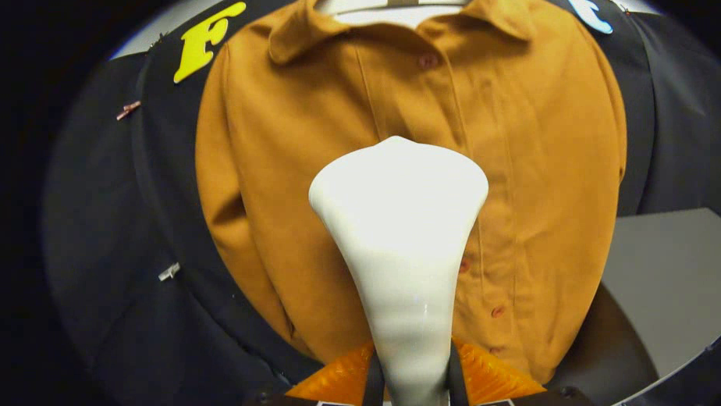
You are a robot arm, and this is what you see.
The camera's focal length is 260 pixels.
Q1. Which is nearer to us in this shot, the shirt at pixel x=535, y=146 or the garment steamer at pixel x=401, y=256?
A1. The garment steamer is closer to the camera.

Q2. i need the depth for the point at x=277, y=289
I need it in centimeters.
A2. About 23.5 cm.

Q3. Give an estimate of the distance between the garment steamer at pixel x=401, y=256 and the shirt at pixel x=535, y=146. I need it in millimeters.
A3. About 147 mm apart.

